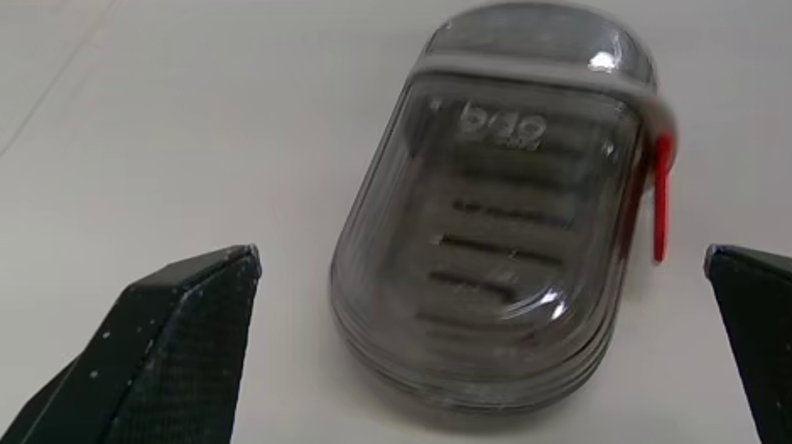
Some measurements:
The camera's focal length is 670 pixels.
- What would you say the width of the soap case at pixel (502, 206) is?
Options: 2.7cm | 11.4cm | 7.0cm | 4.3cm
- 7.0cm
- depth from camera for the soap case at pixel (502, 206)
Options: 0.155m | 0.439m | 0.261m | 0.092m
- 0.155m
